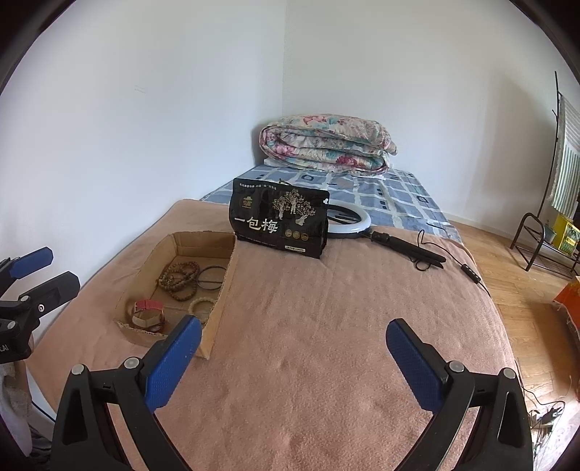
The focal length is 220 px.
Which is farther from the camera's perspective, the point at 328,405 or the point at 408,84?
the point at 408,84

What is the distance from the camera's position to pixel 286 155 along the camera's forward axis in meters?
1.140

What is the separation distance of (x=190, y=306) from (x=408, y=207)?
86.5 cm

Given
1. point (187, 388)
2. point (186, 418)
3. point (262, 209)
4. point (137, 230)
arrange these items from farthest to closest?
point (137, 230), point (262, 209), point (187, 388), point (186, 418)

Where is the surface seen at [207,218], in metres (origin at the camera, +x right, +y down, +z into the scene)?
(-0.252, -0.100, 0.635)

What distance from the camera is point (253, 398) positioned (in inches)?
9.52

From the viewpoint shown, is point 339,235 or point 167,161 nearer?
point 339,235

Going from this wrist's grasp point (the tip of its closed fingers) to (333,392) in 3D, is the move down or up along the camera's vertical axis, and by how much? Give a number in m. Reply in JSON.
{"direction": "down", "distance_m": 0.152}

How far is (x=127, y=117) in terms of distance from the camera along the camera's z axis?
1.290 feet

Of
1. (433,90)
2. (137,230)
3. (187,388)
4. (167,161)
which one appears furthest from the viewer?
(433,90)

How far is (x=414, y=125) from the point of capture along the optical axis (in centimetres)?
122.6

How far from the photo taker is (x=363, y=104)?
125.8cm

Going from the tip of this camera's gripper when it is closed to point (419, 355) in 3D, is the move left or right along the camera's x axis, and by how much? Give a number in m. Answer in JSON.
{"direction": "right", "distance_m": 0.051}

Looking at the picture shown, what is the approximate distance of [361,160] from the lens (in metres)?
1.086

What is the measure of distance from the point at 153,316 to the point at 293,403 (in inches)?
10.69

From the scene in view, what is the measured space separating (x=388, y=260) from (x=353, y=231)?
118 mm

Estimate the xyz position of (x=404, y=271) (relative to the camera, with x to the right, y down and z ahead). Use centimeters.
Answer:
(26.1, 4.5, 46.7)

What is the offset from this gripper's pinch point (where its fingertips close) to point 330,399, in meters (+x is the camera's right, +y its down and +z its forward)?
(0.050, 0.157, 0.115)

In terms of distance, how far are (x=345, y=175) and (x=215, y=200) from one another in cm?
69.6

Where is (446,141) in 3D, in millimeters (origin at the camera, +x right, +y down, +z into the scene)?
(1144, -815, 1202)

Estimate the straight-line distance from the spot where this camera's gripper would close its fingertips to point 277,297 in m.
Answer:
0.273

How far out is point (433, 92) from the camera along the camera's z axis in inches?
40.66

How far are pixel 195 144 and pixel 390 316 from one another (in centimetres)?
82.2

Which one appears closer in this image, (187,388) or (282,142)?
(187,388)

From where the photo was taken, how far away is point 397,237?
53.0cm

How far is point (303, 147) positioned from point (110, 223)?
99.1cm

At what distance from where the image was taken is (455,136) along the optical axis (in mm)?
1154
